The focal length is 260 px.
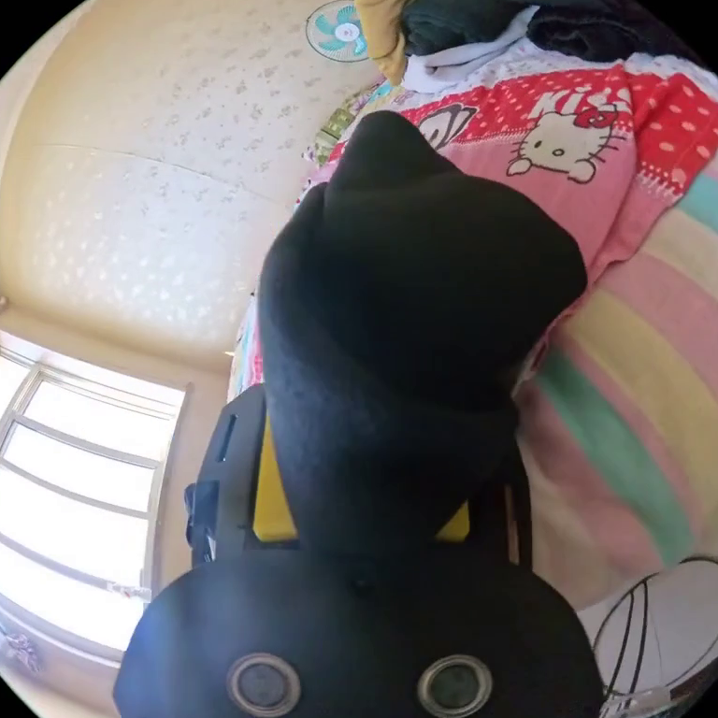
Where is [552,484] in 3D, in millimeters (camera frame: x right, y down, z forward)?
(72, 45, 74)

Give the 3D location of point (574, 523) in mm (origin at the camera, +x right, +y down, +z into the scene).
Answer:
(76, 56, 61)

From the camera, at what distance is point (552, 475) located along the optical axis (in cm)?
7.5

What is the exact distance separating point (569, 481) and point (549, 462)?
1.1 centimetres

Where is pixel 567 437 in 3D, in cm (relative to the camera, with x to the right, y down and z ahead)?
(7.6, 2.7, 7.4)

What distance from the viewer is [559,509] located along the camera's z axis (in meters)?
0.067

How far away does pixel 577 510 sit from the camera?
0.062 meters

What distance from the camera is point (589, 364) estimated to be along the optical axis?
74mm

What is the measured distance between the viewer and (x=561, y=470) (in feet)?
0.237

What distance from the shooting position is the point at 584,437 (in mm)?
69

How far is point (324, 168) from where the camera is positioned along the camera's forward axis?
0.967m

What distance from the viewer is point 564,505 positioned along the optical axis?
0.219 feet

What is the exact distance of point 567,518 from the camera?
0.064 metres
